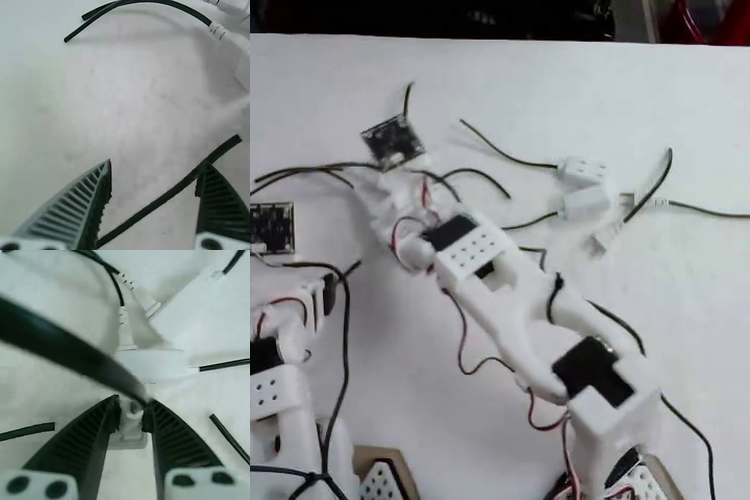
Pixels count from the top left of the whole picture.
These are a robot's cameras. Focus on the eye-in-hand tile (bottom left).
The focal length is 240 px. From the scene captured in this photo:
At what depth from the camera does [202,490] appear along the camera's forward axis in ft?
0.23

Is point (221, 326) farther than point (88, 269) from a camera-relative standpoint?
No

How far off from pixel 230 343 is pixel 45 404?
0.16m

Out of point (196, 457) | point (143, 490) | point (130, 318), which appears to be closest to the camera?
point (196, 457)

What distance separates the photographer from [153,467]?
173mm

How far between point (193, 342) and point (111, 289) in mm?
92

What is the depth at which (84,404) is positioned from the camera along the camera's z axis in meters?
0.19

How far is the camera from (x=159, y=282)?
0.688ft

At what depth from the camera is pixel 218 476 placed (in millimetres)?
77

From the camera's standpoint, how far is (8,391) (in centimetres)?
19.9

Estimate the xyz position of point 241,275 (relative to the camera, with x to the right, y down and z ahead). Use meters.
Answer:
(0.099, -0.085, 0.199)

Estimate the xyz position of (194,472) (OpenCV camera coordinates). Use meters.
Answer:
(0.023, 0.032, 0.078)

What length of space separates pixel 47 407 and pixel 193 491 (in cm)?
14.7

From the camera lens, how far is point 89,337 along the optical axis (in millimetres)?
208

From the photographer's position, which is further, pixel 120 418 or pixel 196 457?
pixel 120 418

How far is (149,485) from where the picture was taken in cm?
17.0

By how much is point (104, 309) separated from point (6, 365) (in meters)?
0.10
